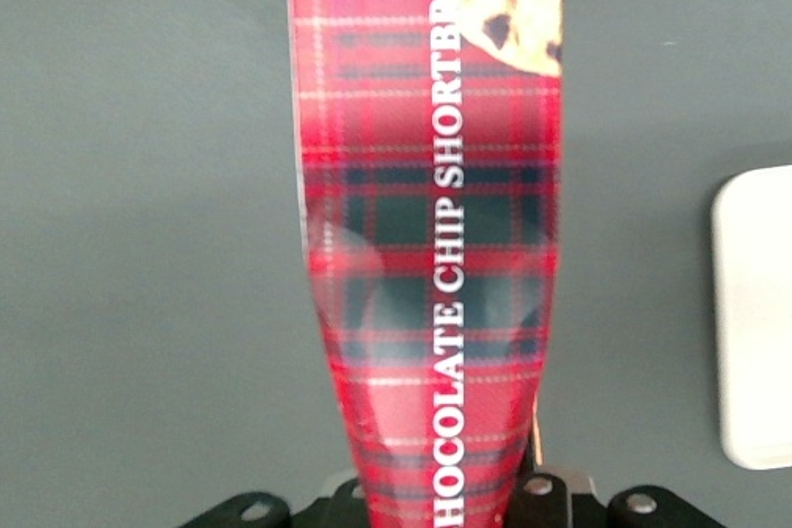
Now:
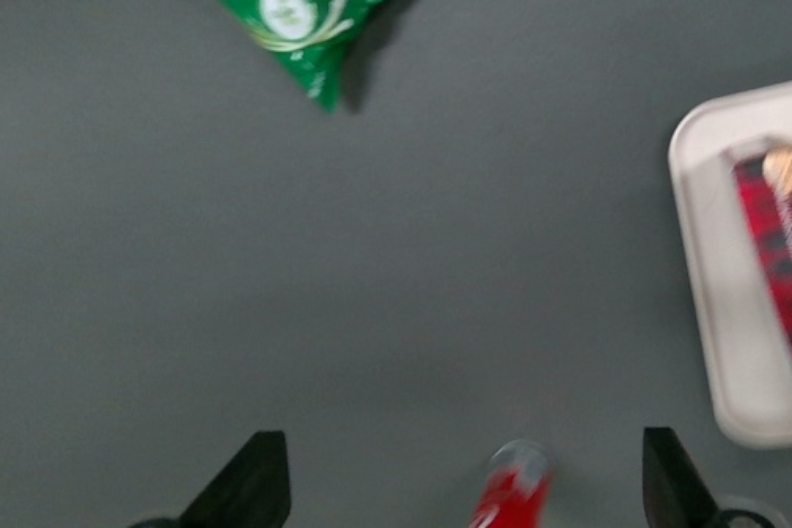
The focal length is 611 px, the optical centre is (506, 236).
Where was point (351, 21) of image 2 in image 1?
hidden
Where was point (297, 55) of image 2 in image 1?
hidden
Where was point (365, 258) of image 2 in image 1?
hidden
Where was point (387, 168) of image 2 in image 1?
hidden
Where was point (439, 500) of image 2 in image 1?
hidden
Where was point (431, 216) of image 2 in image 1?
hidden
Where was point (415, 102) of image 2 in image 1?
hidden
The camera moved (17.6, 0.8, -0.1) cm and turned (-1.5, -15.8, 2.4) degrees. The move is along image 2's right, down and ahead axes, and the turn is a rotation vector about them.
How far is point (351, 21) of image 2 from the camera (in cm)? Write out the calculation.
Match in image 1: hidden, so can't triangulate
Depth by eye ≈ 42.3 cm
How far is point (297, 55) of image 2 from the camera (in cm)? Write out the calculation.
Match in image 1: hidden, so can't triangulate
Depth by eye ≈ 42.4 cm
